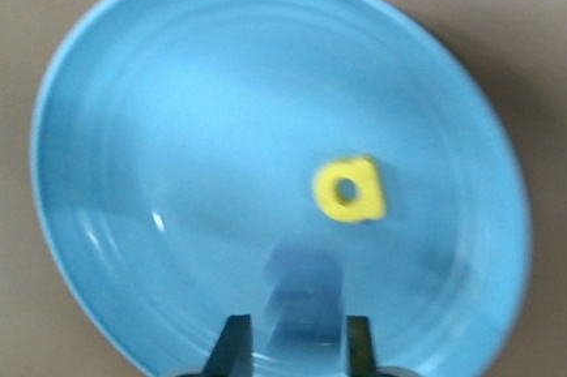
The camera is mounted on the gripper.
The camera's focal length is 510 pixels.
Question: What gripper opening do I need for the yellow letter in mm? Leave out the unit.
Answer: 26

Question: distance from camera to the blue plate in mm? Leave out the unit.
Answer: 193

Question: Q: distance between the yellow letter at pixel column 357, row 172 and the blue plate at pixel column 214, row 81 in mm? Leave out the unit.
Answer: 64

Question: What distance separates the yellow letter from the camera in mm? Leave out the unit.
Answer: 187

